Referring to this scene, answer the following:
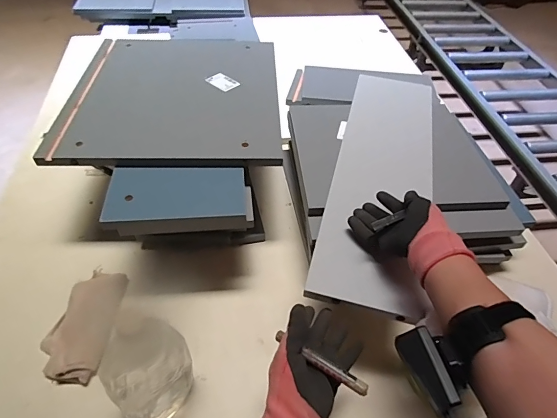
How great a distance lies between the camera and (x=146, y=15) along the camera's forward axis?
6.998ft

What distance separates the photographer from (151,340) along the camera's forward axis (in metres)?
0.438

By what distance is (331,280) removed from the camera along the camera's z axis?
1.644 feet

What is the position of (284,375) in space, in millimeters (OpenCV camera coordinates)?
(6, 163, 375)

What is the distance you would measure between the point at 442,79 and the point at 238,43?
1.904 meters

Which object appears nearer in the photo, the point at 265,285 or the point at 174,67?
the point at 265,285

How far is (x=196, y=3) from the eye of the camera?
7.269ft

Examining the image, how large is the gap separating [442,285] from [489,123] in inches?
72.50

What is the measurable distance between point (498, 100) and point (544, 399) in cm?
273.0

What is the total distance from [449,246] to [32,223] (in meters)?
0.735

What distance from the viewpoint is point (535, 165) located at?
5.301ft

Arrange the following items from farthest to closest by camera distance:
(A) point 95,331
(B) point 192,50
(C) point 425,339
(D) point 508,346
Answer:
(B) point 192,50
(A) point 95,331
(C) point 425,339
(D) point 508,346

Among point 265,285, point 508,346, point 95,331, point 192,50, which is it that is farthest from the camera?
point 192,50

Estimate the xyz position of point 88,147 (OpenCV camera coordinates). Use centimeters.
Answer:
(-29.9, -9.7, 60.4)

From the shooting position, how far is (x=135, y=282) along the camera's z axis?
0.641 meters

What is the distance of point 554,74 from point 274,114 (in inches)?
90.91

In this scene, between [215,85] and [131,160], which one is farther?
[215,85]

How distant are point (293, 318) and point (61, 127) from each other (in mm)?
507

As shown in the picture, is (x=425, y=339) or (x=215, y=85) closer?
(x=425, y=339)

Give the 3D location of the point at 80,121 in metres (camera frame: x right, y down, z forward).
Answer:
(-0.332, -0.147, 0.644)

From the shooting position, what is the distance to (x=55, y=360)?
1.736ft

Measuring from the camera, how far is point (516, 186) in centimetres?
173.0

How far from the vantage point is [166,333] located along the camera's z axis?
0.450 m
